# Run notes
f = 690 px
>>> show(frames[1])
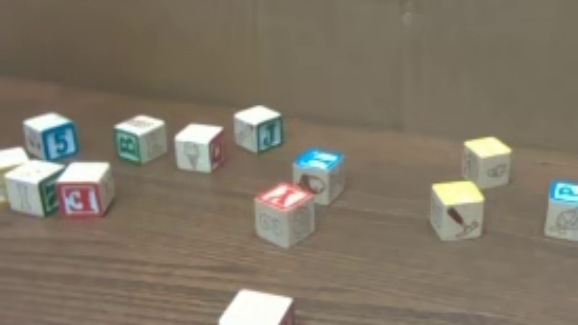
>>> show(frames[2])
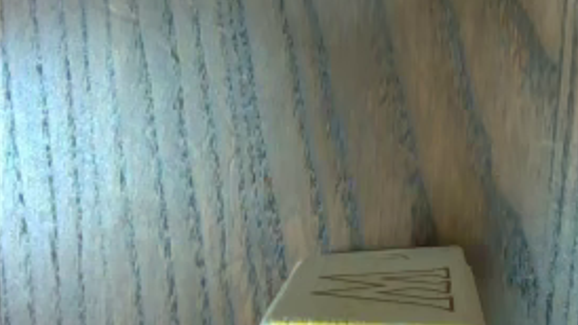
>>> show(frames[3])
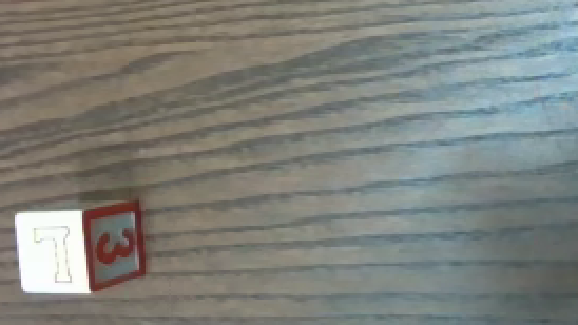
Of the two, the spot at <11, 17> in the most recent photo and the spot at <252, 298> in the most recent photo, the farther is the spot at <11, 17> in the most recent photo.
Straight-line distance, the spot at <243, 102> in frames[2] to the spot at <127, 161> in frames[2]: 3 cm.
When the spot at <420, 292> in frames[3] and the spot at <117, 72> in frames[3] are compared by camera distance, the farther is the spot at <117, 72> in frames[3].
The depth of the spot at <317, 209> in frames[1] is 52 cm.
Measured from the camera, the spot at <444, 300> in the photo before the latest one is 10 cm away.
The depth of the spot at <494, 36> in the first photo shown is 57 cm.
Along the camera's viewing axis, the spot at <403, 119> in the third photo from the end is 64 cm out.
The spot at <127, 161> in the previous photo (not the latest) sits 15 cm from the camera.
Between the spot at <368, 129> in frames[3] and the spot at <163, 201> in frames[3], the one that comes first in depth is the spot at <368, 129> in frames[3].
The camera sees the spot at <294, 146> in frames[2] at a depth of 15 cm.
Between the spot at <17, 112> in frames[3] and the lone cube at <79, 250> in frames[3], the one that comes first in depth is the lone cube at <79, 250> in frames[3].
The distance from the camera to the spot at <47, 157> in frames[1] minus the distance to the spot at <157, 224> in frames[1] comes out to 9 cm.
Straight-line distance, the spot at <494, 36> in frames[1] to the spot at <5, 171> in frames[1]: 40 cm.
